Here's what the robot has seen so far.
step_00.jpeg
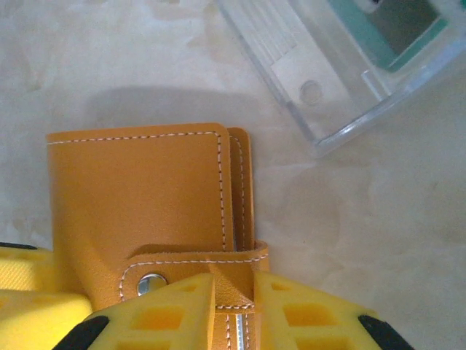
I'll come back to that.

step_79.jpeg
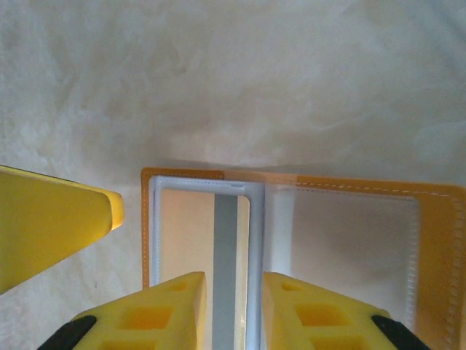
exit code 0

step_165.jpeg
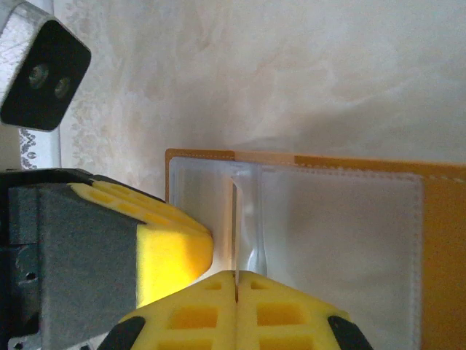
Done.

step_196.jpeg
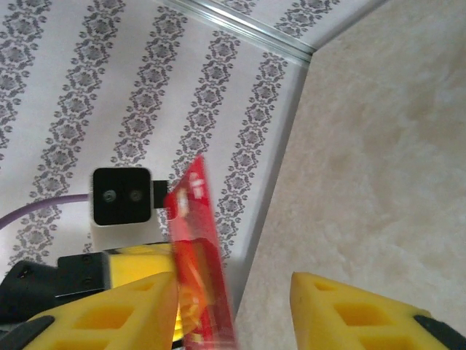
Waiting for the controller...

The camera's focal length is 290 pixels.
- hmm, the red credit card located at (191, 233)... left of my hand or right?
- Left, judging by the image.
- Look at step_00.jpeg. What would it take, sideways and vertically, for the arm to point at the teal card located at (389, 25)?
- It needs 1.1 inches to the right and 3.0 inches up.
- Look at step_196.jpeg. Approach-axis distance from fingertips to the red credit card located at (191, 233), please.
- 1.0 inches along the approach axis.
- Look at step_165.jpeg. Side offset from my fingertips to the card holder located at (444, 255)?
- Just about 2.1 inches to the right.
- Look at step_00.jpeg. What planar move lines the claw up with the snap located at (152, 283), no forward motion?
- Shift 1.0 inches to the left and 0.1 inches up.
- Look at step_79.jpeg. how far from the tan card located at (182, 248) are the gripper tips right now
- The tan card located at (182, 248) is 2.7 inches away.
